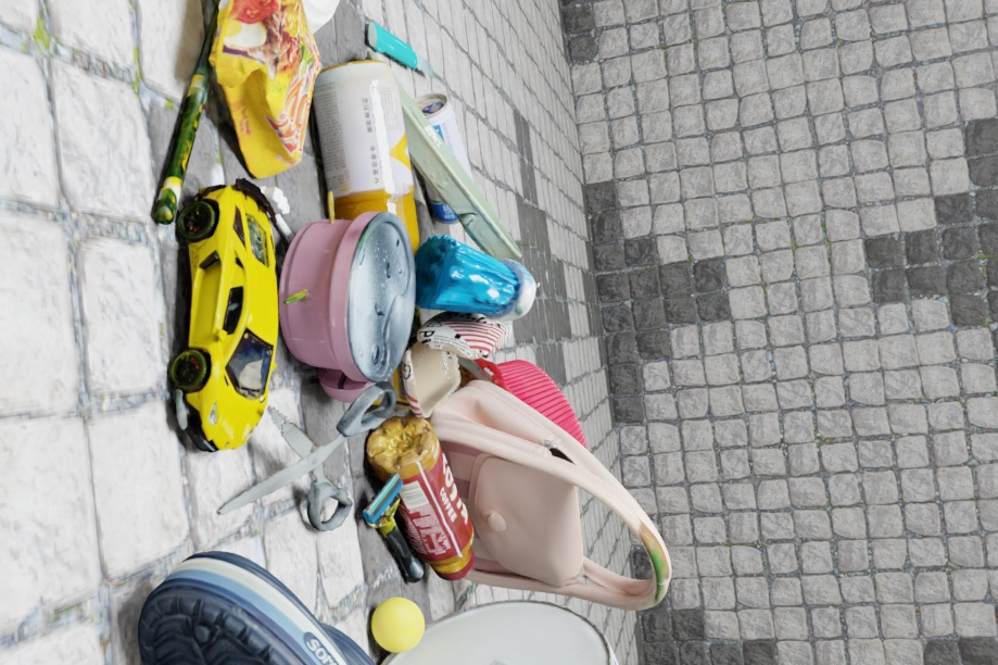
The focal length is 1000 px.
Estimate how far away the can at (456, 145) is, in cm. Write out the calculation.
Edges: (441, 93), (451, 224)
True span parallel to the image plane ≈ 13.9 cm
Span in pixels = sqrt((451 - 441)^2 + (224 - 93)^2) = 131 px
Depth = focal length * true span / span in pixels = 1000 * 13.9 / 131 = 106.1 cm
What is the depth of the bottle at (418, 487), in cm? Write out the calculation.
Edges: (391, 418), (456, 580)
True span parallel to the image plane ≈ 14.7 cm
Span in pixels = sqrt((456 - 391)^2 + (580 - 418)^2) = 175 px
Depth = focal length * true span / span in pixels = 1000 * 14.7 / 175 = 84.0 cm
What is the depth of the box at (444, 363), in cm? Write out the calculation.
Edges: (406, 398), (510, 323)
True span parallel to the image plane ≈ 10.7 cm
Span in pixels = sqrt((510 - 406)^2 + (398 - 323)^2) = 128 px
Depth = focal length * true span / span in pixels = 1000 * 10.7 / 128 = 83.6 cm
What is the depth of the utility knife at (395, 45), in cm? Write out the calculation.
Edges: (365, 30), (434, 74)
True span parallel to the image plane ≈ 8.5 cm
Span in pixels = sqrt((434 - 365)^2 + (74 - 30)^2) = 82 px
Depth = focal length * true span / span in pixels = 1000 * 8.5 / 82 = 103.7 cm
